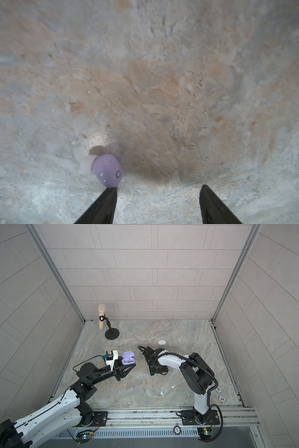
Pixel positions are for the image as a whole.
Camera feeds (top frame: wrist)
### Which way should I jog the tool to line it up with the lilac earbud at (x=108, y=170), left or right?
left

